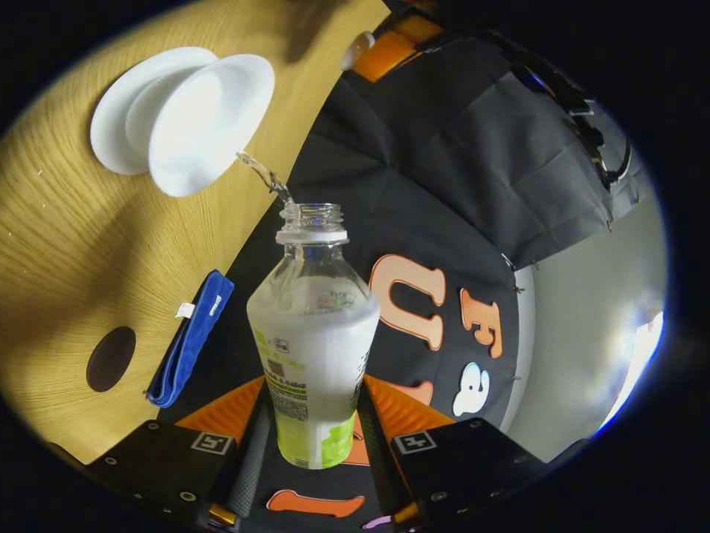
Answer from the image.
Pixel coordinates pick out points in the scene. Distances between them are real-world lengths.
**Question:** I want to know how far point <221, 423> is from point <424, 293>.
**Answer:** 26.5 inches.

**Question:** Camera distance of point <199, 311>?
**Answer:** 13.5 inches.

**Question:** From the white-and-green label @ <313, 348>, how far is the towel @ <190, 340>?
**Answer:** 14.9 inches.

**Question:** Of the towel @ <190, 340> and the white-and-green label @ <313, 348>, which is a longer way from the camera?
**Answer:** The towel.

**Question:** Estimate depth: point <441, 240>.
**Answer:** 31.9 inches.

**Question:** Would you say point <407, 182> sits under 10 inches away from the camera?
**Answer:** No.

